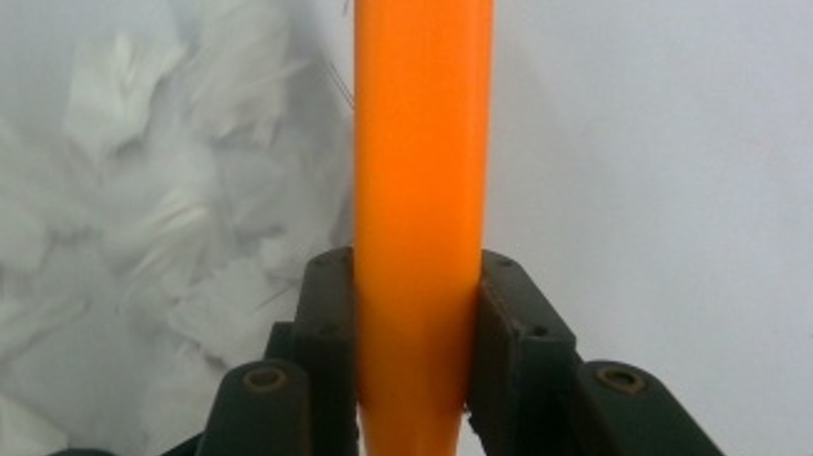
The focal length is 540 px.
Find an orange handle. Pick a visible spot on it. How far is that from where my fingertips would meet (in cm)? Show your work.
Where the fingertips would meet: at (403, 295), depth ~ 11.2 cm
Orange handle: at (422, 16), depth ~ 8.0 cm
Ahead = object depth - fingertip depth = 8.0 - 11.2 = -3.2 cm
Right of the fingertips ~ 0.0 cm
Down from the fingertips ~ -4.3 cm
Straight-line distance = sqrt(ahead**2 + right**2 + down**2) = sqrt((-3.2)**2 + 0.0**2 + (-4.3)**2) = 5.4 cm
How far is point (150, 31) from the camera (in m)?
0.196
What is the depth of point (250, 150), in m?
0.192
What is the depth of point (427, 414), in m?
0.094
